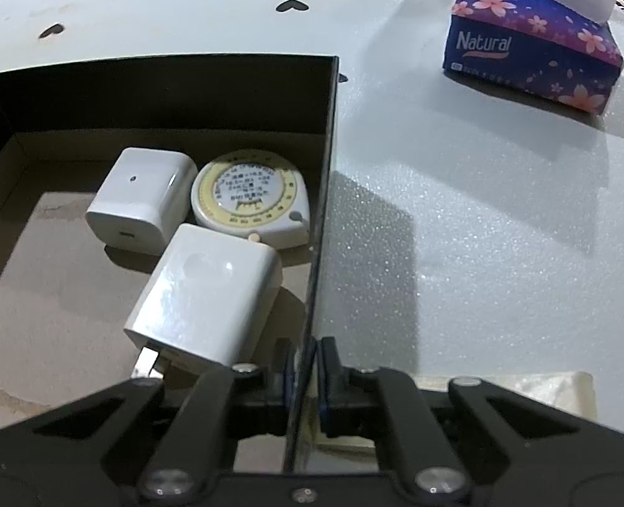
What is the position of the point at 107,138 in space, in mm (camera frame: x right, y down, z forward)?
(-111, -62, 227)

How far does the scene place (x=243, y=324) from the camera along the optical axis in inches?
6.21

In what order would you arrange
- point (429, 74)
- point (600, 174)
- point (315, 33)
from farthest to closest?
point (315, 33) → point (429, 74) → point (600, 174)

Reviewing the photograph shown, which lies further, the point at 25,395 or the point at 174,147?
the point at 174,147

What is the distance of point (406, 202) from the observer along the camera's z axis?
0.22 meters

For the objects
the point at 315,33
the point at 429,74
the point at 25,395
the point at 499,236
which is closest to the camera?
the point at 25,395

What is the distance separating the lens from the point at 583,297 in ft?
0.62

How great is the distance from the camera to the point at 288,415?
9.0cm

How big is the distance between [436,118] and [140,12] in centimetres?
28.4

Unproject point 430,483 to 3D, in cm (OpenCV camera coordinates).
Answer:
(1.6, 3.0, 5.4)

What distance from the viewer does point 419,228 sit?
214 millimetres

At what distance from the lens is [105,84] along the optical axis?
19.9cm

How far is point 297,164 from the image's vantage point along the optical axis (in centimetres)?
22.6

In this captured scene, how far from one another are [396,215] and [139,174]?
0.12m

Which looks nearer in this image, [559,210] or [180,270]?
[180,270]

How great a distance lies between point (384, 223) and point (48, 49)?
1.098 feet

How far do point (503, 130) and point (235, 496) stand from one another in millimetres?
259

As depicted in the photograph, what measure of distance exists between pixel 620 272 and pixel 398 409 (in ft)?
0.62

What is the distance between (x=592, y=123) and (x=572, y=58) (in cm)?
5.1

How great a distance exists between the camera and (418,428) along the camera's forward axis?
0.07 m

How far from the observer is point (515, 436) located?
0.07 meters

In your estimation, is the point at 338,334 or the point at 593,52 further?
the point at 593,52

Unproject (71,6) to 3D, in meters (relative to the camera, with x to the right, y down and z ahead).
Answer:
(-0.252, -0.255, 0.383)
